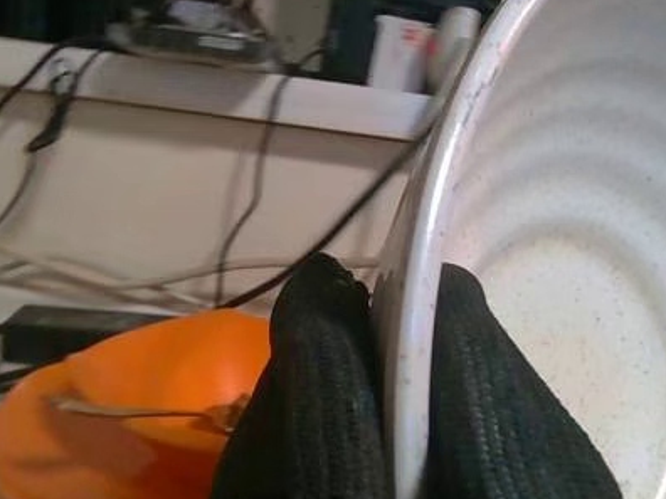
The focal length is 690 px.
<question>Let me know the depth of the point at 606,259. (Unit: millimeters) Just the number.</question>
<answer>154</answer>
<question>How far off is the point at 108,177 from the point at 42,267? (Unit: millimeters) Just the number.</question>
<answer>94</answer>
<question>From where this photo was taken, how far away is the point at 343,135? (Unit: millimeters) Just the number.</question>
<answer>555</answer>
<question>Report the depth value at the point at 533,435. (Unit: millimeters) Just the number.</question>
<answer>61</answer>
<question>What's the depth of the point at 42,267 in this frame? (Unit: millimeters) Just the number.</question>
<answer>568</answer>
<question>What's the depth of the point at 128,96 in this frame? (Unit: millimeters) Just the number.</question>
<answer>539</answer>
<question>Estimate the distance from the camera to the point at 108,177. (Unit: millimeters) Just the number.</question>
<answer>573</answer>
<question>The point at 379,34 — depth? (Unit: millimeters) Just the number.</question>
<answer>587</answer>
